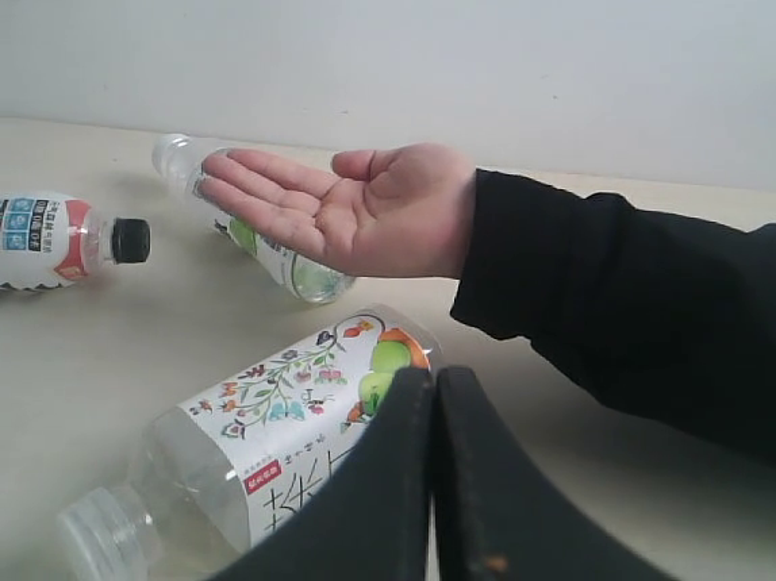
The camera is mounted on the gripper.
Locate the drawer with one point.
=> I can't see the drawer here.
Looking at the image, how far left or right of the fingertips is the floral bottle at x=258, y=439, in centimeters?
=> Should be 6.3 cm left.
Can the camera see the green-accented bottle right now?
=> yes
